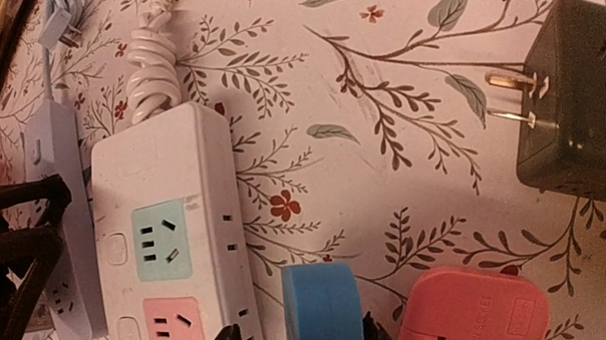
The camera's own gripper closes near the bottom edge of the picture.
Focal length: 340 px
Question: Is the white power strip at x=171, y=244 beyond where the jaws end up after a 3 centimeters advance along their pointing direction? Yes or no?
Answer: Yes.

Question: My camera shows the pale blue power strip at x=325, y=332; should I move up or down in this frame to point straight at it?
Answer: Head up to aim at the pale blue power strip at x=325, y=332.

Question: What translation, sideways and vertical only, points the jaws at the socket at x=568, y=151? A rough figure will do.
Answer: Shift 7 centimeters right and 6 centimeters up.

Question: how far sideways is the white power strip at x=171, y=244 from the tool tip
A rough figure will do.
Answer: Best guess: 5 centimeters left.

